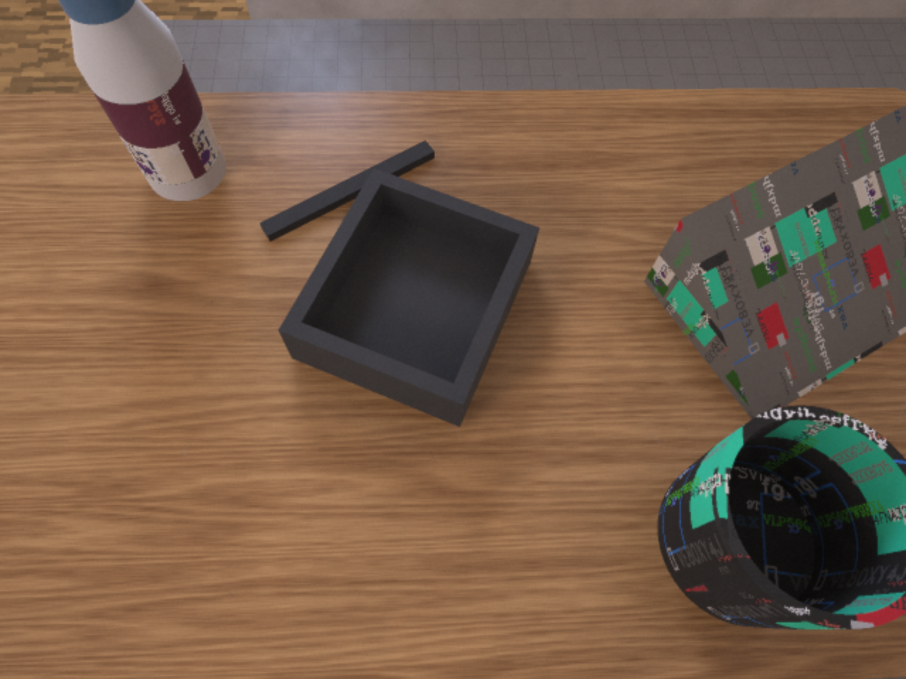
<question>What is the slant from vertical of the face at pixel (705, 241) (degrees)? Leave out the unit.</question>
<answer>58</answer>
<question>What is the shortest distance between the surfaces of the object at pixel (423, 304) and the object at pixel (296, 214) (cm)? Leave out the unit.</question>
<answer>1.2</answer>
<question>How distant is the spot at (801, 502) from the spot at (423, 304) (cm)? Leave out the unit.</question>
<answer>20.4</answer>
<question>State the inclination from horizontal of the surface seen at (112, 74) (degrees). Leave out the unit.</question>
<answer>70</answer>
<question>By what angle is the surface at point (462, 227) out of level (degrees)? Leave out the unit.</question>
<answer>90</answer>
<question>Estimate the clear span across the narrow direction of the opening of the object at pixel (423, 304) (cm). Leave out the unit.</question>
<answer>7.7</answer>
